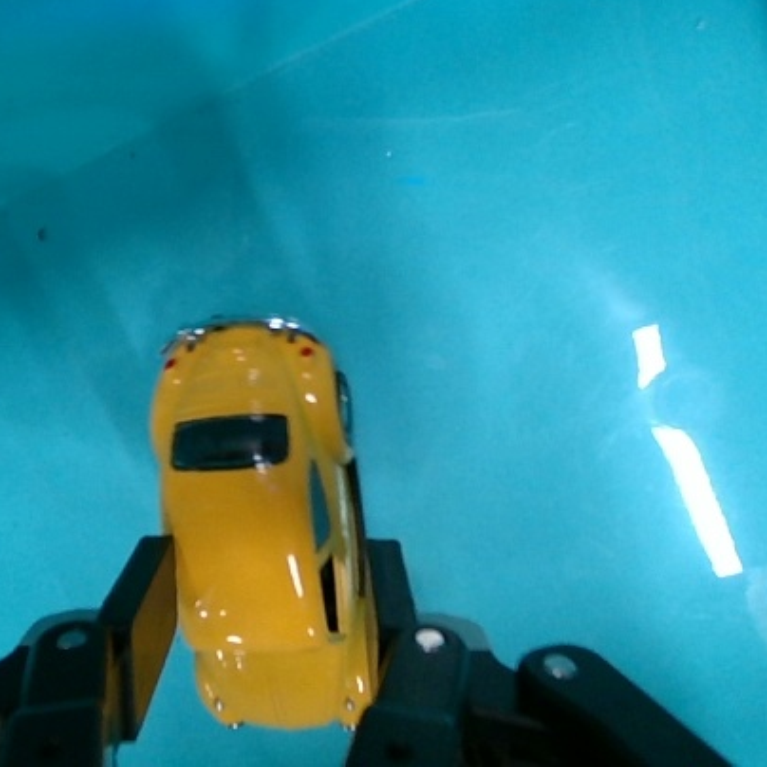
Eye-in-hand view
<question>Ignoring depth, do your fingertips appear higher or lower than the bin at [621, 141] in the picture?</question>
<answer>Lower</answer>
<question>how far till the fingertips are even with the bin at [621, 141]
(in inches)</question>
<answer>0.4 in</answer>
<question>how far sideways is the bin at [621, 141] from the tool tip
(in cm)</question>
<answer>Right 7.8 cm</answer>
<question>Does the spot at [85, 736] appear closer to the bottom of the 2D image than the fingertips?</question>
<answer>Yes</answer>
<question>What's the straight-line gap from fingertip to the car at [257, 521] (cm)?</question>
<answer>2.6 cm</answer>
